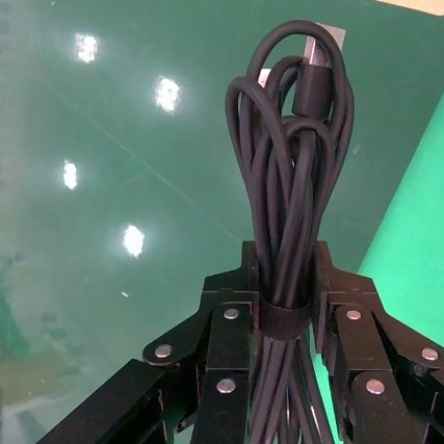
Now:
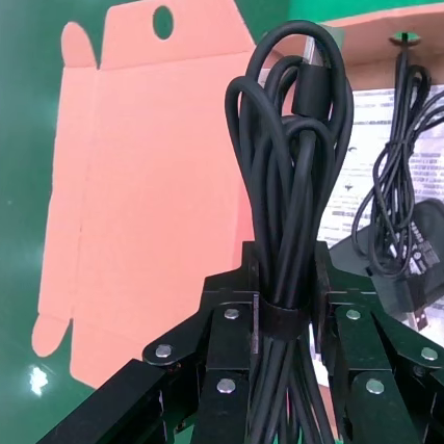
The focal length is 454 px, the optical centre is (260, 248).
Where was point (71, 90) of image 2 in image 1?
out of view
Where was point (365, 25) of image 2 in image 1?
out of view
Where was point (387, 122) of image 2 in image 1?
out of view
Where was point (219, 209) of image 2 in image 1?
out of view
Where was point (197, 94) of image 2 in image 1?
out of view
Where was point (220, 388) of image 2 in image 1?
on the gripper
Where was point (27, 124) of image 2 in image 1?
out of view
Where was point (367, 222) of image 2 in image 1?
out of view
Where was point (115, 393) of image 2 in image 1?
on the gripper
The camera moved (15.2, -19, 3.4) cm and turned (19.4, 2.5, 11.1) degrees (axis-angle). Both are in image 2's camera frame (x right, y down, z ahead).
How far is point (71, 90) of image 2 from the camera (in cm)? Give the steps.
Same point in image 1: out of view, so can't triangulate
Depth ≈ 47.7 cm
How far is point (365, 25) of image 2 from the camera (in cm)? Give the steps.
Same point in image 1: out of view, so can't triangulate
Depth ≈ 25.5 cm
